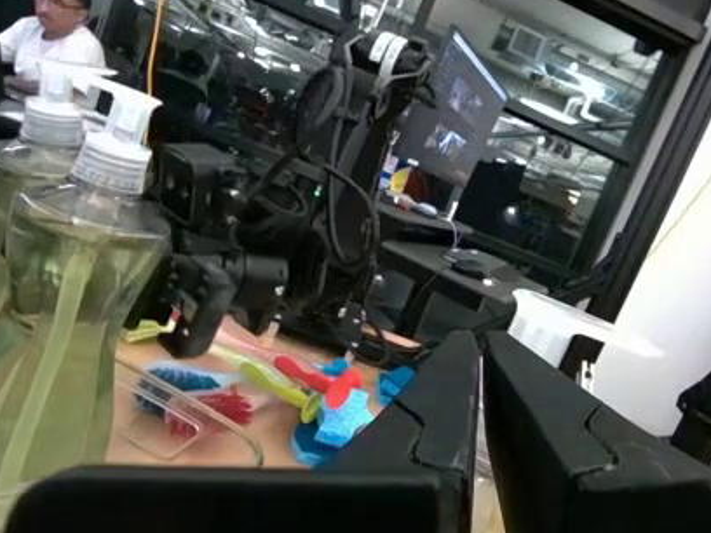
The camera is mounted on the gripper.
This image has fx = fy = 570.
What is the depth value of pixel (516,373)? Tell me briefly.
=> About 8 centimeters from the camera.
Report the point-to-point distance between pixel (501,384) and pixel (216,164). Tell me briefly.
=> Close to 35 centimeters.
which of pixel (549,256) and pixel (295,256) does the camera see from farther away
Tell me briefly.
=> That would be pixel (549,256).
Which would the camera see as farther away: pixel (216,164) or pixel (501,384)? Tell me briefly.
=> The more distant is pixel (216,164).
